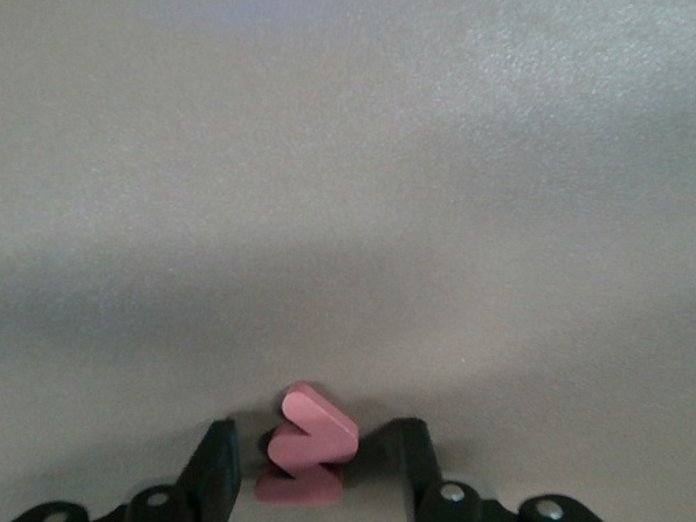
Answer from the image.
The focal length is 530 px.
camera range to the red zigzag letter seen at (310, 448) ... 6.0 inches
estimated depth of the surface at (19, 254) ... 6.2 inches
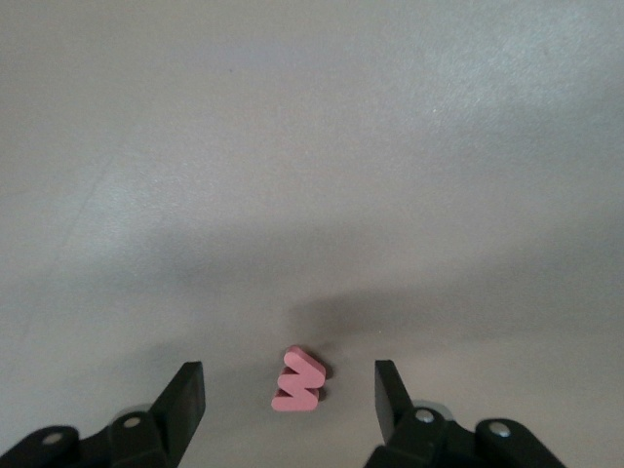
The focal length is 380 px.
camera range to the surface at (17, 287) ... 8.8 inches
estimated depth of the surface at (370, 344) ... 8.0 inches
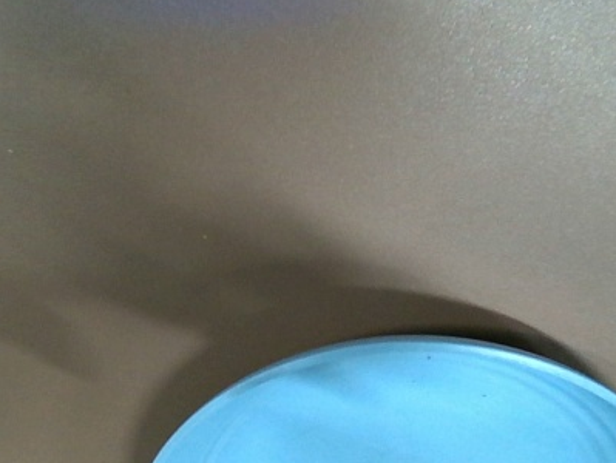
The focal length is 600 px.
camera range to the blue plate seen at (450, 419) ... 7.8 inches
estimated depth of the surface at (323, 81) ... 6.6 inches
